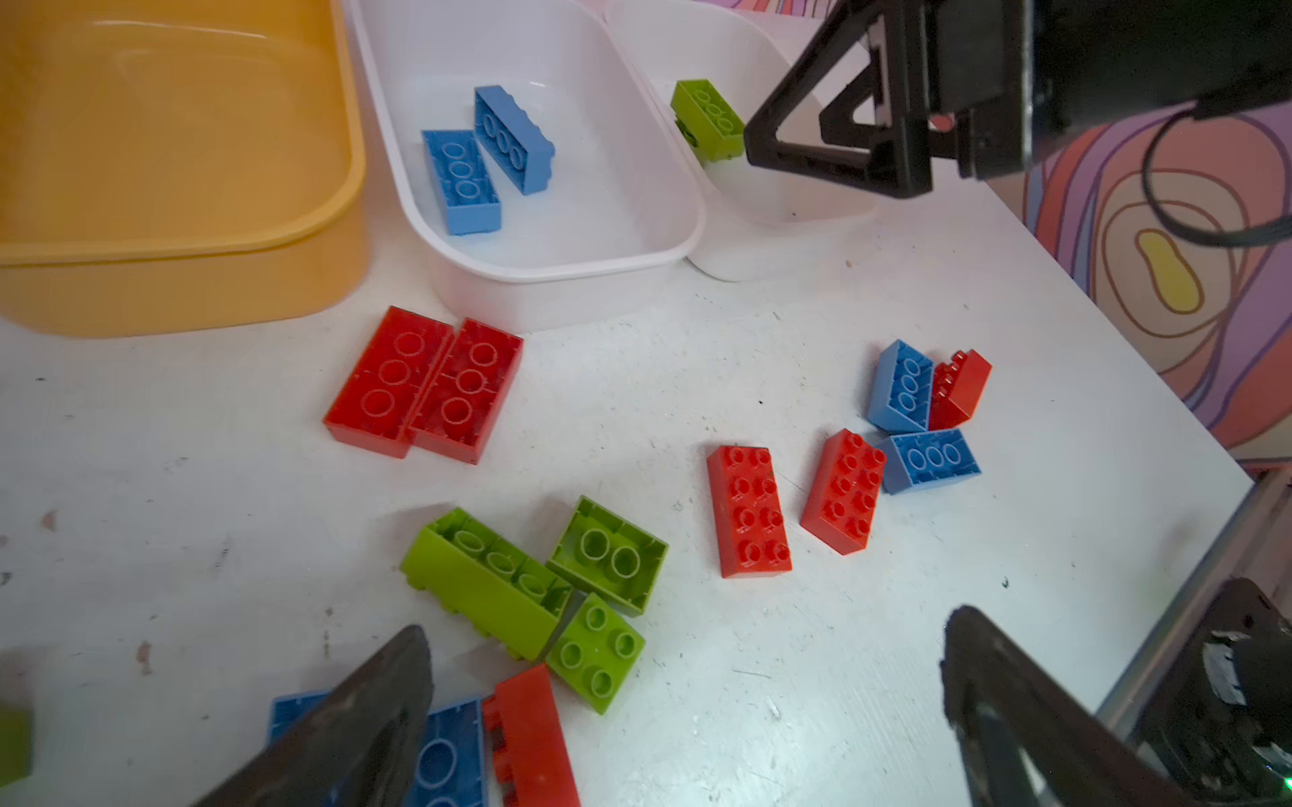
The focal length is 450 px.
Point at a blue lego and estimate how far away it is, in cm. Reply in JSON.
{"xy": [509, 136], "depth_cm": 30.0}
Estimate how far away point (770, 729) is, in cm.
21.4
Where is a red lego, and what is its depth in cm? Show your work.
Pixel: (850, 472)
Opposite edges: (829, 545), (863, 439)
Size in pixels = sqrt((863 - 829)**2 + (545 - 439)**2) = 111 px
Real size ~ 6.4 cm
Depth = focal length * real size / size in pixels = 450 * 6.4 / 111 = 25.9 cm
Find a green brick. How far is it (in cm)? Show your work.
Pixel: (491, 584)
Opposite edges: (418, 535), (555, 627)
Size in pixels = sqrt((555 - 418)**2 + (627 - 535)**2) = 165 px
Real size ~ 6.3 cm
Depth = focal length * real size / size in pixels = 450 * 6.3 / 165 = 17.2 cm
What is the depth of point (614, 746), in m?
0.193
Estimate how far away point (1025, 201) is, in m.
0.586
